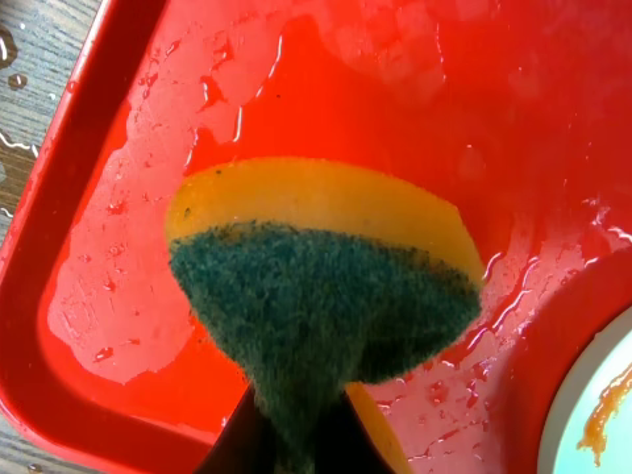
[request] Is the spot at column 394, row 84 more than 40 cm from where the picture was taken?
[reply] no
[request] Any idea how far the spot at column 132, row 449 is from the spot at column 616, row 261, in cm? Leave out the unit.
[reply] 22
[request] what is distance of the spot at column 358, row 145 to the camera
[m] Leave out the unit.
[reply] 0.17
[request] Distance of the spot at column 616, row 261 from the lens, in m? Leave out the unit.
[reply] 0.20
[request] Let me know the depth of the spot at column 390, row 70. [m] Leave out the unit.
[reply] 0.17
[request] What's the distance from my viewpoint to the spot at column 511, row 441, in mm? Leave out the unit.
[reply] 199
